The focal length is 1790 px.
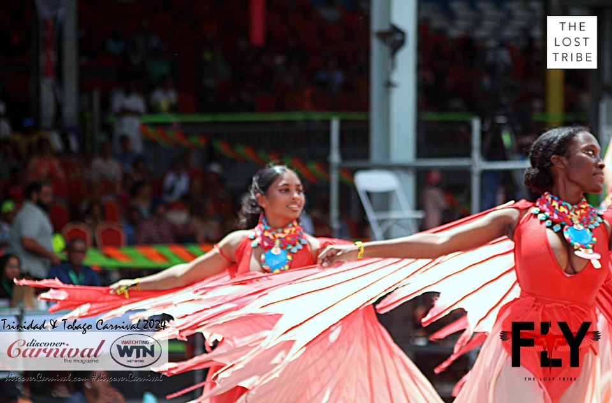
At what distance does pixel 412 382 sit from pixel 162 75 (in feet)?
57.7

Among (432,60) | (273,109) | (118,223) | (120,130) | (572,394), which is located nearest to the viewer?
(572,394)

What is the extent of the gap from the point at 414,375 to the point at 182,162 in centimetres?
1362

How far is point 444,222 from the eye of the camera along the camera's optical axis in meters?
19.8

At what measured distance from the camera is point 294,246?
29.5 feet

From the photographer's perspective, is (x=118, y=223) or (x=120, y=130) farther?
(x=120, y=130)

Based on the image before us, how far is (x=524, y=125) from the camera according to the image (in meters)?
19.8

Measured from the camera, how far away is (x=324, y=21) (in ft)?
108

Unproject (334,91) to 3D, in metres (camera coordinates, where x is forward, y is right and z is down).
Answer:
(28.14, 0.45, -1.73)

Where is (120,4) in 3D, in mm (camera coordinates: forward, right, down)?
(29625, -3081, -3276)

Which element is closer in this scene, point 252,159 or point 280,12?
point 252,159

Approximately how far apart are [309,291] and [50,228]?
25.7ft

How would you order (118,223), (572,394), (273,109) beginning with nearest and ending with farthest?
(572,394) < (118,223) < (273,109)

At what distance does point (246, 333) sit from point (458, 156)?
17518 millimetres

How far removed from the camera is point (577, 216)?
6.91 meters

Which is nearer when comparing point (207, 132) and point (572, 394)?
point (572, 394)

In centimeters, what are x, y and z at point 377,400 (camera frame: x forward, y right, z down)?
(825, 33, 92)

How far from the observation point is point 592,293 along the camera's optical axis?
22.6 ft

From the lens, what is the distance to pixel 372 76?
17.5 m

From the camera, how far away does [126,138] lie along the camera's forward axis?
72.0 feet

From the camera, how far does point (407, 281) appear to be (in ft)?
26.0

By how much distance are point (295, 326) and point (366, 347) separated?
1.17 meters

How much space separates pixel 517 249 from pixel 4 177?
1306 centimetres
